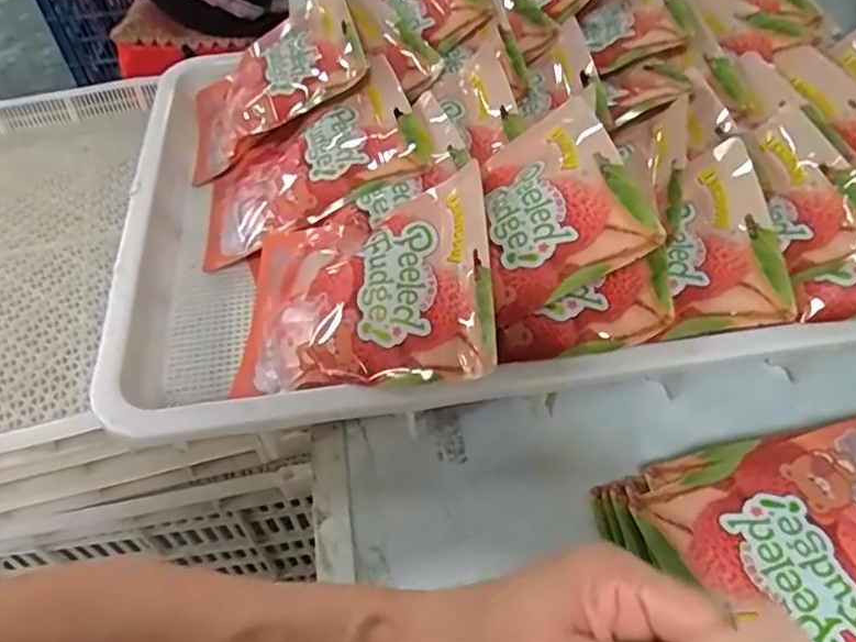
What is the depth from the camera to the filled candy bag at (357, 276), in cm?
47.0
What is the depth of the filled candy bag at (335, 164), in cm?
58.8
